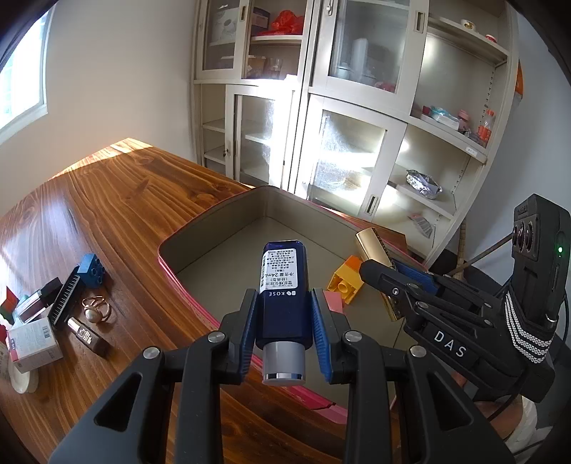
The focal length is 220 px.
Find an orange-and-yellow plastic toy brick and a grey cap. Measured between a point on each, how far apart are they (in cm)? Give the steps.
Orange-and-yellow plastic toy brick: at (344, 280), depth ~ 22.3 cm
Grey cap: at (283, 362), depth ~ 8.8 cm
Difference across the image ~ 6.7 cm
Depth difference = 22.3 - 8.8 = 13.5 cm
Straight-line distance = sqrt(difference across the image**2 + depth difference**2) = sqrt(6.7**2 + 13.5**2) = 15.1 cm
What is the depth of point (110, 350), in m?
0.15
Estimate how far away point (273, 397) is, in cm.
15.4
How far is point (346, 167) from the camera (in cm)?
96.1
